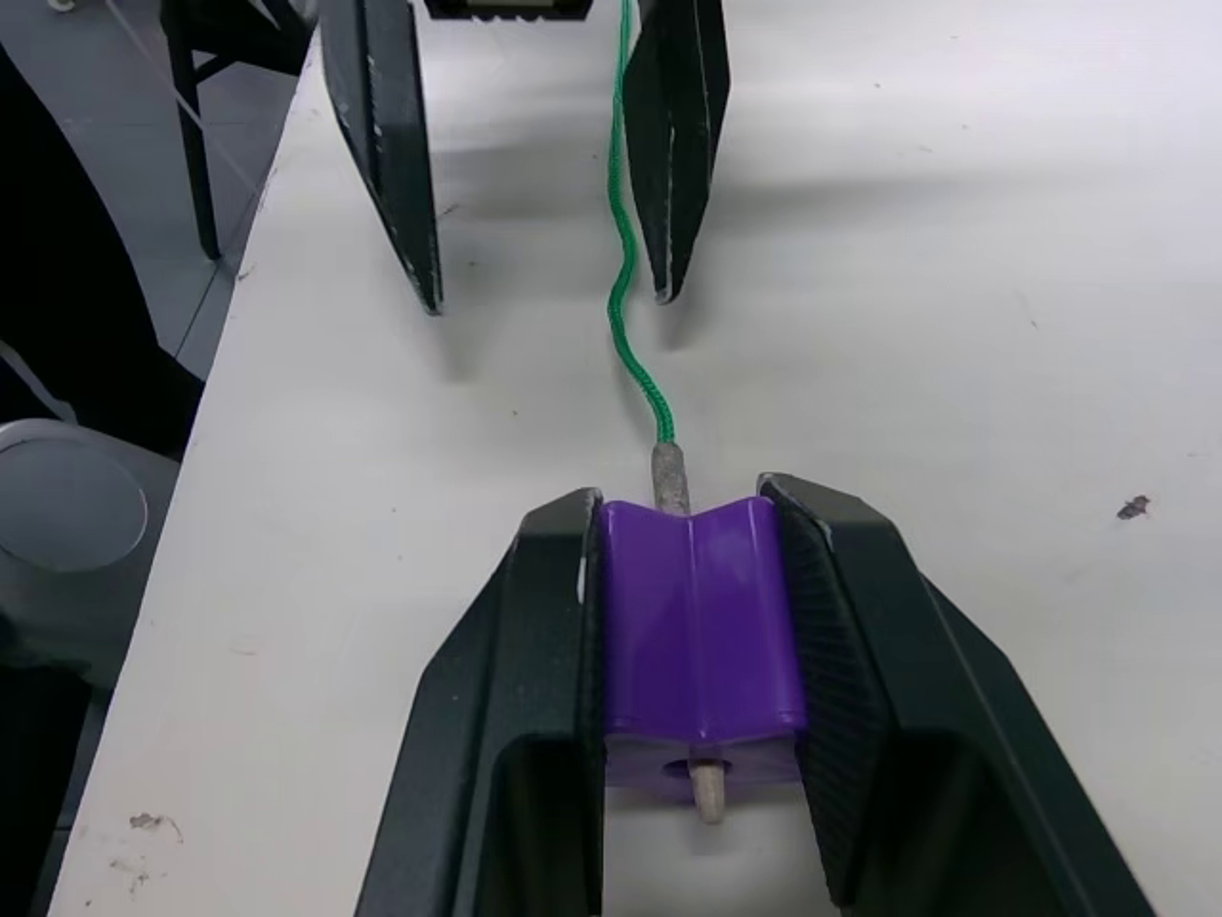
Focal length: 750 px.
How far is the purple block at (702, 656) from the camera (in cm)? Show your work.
Physical size ≈ 2.8 cm
Opposite edges: (698, 516), (706, 755)
Apparent size = √((706 − 698)² + (755 − 516)²) = 239 px
Depth = focal length × physical size ÷ apparent size = 750 × 2.8 ÷ 239 = 8.8 cm
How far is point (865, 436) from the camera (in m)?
0.136
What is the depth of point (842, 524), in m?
0.078
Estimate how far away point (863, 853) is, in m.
0.064
